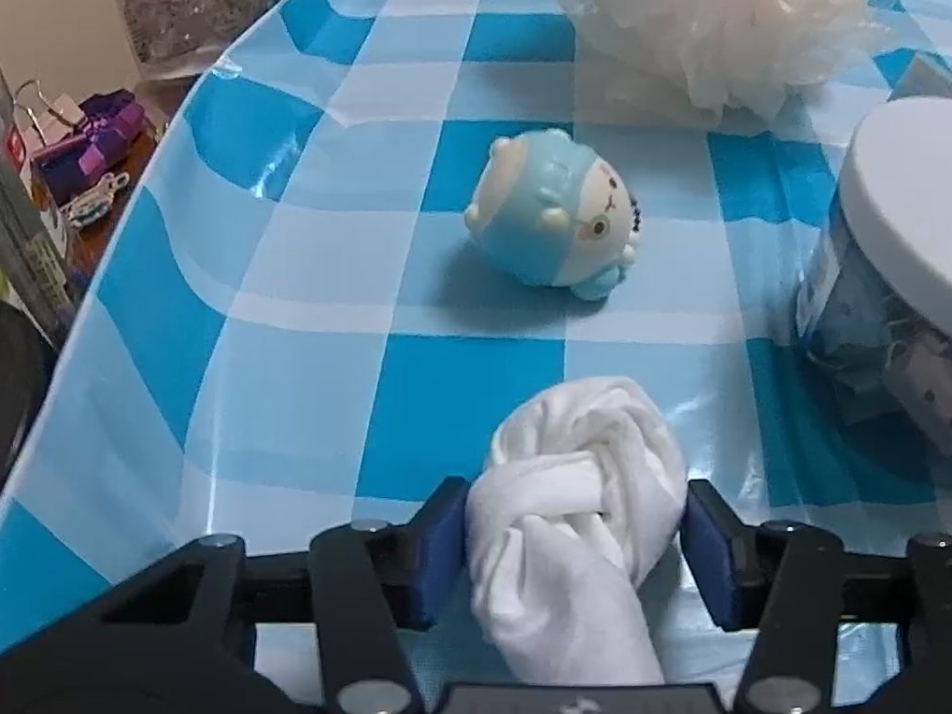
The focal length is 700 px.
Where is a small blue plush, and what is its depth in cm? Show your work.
Location: (552, 213)
Opposite edges: (530, 284), (585, 146)
Size in pixels = √((585 − 530)² + (284 − 146)²) = 149 px
Real size ≈ 4.4 cm
Depth = focal length × real size / size in pixels = 700 × 4.4 / 149 = 20.7 cm
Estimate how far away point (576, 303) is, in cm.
22.1
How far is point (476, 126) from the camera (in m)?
0.28
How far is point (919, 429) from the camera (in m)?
0.17
